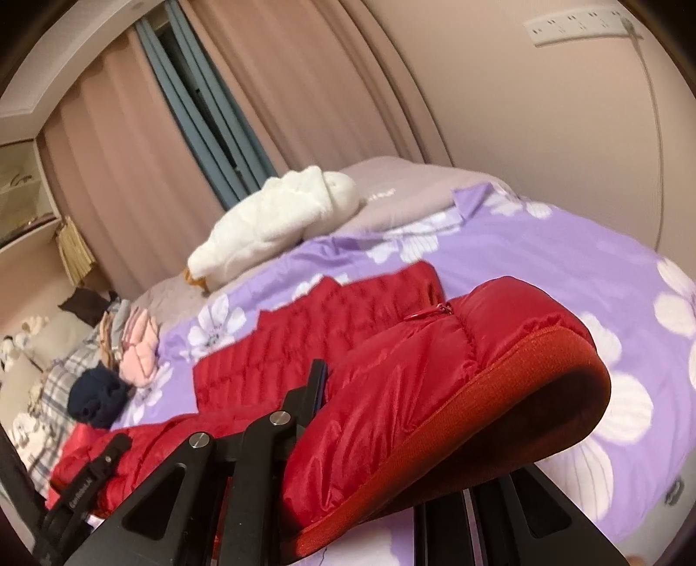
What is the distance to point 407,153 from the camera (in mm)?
1287

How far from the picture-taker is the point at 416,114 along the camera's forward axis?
116.6 centimetres

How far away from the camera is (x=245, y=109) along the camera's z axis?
1.026 meters

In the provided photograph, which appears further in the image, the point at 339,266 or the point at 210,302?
the point at 210,302

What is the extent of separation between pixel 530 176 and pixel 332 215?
2.656ft

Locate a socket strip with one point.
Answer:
(574, 26)

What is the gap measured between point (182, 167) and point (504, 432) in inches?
62.76

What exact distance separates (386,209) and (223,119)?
1078mm

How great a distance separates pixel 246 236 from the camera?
0.667m

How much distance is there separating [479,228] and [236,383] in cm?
49.2

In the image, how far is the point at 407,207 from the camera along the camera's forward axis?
0.598m

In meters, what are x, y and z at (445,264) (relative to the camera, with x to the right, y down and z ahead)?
(0.165, -0.057, 0.432)

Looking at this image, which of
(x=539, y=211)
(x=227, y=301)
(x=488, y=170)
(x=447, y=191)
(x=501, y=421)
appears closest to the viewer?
(x=501, y=421)

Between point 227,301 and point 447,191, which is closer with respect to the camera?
point 447,191

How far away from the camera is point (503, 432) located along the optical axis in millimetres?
51

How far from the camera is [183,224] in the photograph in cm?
127.1

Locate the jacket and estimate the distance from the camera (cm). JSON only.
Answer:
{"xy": [338, 331], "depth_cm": 33.4}

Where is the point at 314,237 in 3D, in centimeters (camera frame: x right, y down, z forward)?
(-8.4, -15.5, 67.3)

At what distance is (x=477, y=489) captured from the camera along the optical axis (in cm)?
5.4
